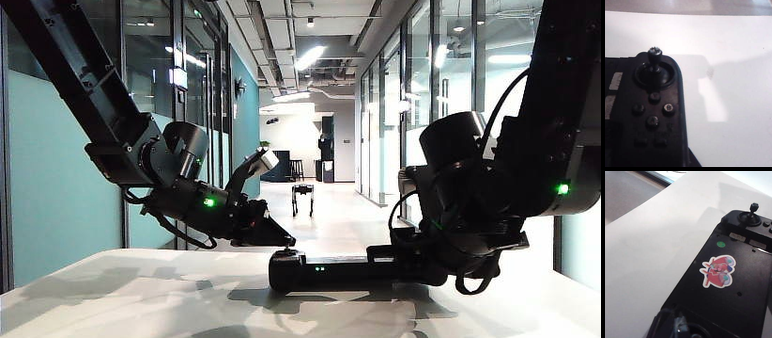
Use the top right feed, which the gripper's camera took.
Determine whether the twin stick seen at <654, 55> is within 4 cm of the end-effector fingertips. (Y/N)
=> N
